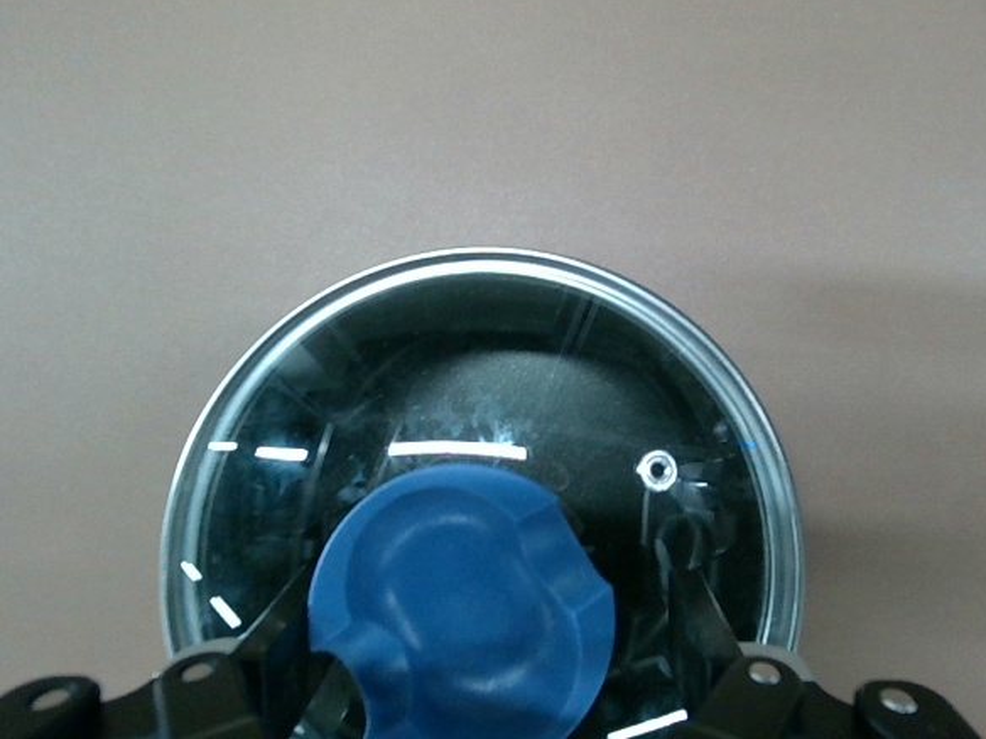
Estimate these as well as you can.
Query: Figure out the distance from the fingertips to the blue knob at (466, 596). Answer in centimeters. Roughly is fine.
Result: 3 cm
